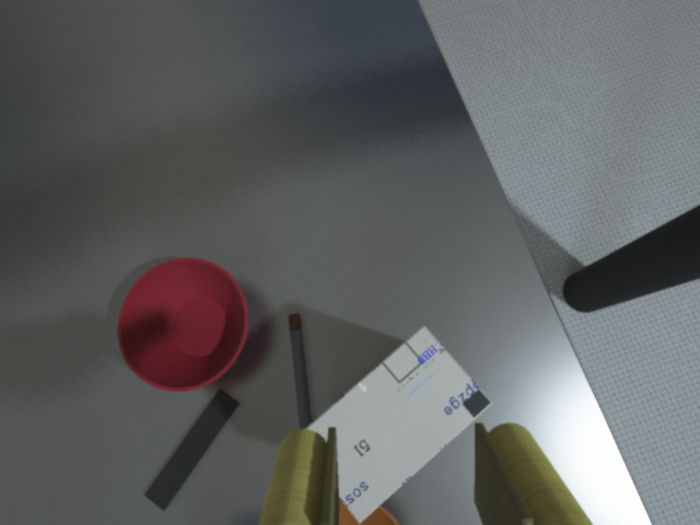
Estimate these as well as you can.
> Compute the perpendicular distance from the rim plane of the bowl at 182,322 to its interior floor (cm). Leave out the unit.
3.7
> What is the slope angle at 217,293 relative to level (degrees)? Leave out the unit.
53
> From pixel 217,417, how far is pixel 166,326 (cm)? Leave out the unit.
8.1
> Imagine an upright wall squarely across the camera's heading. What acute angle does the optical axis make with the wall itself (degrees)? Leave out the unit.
13
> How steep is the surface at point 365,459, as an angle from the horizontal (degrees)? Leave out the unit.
0
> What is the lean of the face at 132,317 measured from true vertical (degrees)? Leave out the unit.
27
